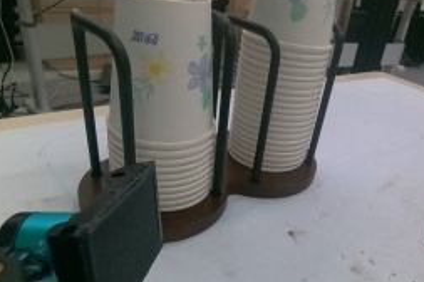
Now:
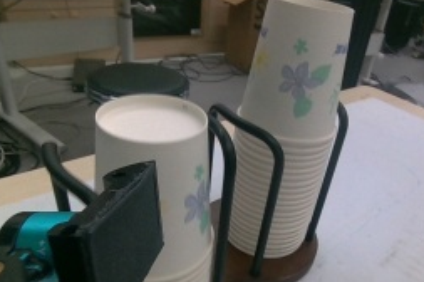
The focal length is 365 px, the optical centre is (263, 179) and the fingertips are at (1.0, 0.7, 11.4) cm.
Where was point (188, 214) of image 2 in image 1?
[191, 81]
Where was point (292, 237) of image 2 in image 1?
[291, 151]
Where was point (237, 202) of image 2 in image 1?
[236, 111]
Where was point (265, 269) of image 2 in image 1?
[264, 179]
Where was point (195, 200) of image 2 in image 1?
[197, 69]
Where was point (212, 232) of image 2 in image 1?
[213, 122]
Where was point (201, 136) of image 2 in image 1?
[204, 8]
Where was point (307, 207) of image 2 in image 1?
[306, 121]
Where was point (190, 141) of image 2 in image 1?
[194, 8]
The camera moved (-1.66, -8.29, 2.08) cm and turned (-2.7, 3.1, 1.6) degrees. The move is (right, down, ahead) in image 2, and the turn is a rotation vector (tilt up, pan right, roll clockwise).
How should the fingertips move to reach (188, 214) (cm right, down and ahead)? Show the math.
Same point in image 1: (191, 81)
Lens distortion: small
With the camera's turn undone = (191, 81) rotated by (2.7, -3.1, -1.6) degrees = (166, 63)
Disparity in y = 63 − 214 = -151 px
Pixels from centre = 63 − 179 = -116 px
Depth = (focal length × move down − pixels from centre × move ahead) ÷ disparity = (365 × (-8.29) − (-116) × 2.08) ÷ (-151) = (-3025.85 − (-241.28)) ÷ (-151) = -2784.57 ÷ (-151) = 18.4 cm
Right of the camera = (x − centre x) × depth ÷ focal length = (188 − 263) × 18.4 ÷ 365 = -3.8 cm
Down from the camera = (y − centre y) × depth ÷ focal length = (214 − 179) × 18.4 ÷ 365 = 1.8 cm
From the fingertips = (right, down, depth) − fingertips = (-3.8, 1.8, 18.4) − (1.0, 0.7, 11.4) = (-4.8, 1.1, 7.0) cm
Between the fingers? no
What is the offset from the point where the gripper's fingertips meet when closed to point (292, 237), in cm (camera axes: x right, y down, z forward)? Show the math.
Same point in image 1: (291, 151)
Lens distortion: small
With the camera's turn undone = (291, 151) rotated by (2.7, -3.1, -1.6) degrees = (270, 133)
Disparity in y = 133 − 237 = -104 px
Pixels from centre = 133 − 179 = -46 px
Depth = (focal length × move down − pixels from centre × move ahead) ÷ disparity = (365 × (-8.29) − (-46) × 2.08) ÷ (-104) = (-3025.85 − (-95.68)) ÷ (-104) = -2930.17 ÷ (-104) = 28.2 cm
Right of the camera = (x − centre x) × depth ÷ focal length = (292 − 263) × 28.2 ÷ 365 = 2.2 cm
Down from the camera = (y − centre y) × depth ÷ focal length = (237 − 179) × 28.2 ÷ 365 = 4.5 cm
From the fingertips = (right, down, depth) − fingertips = (2.2, 4.5, 28.2) − (1.0, 0.7, 11.4) = (1.2, 3.8, 16.8) cm
Between the fingers? no
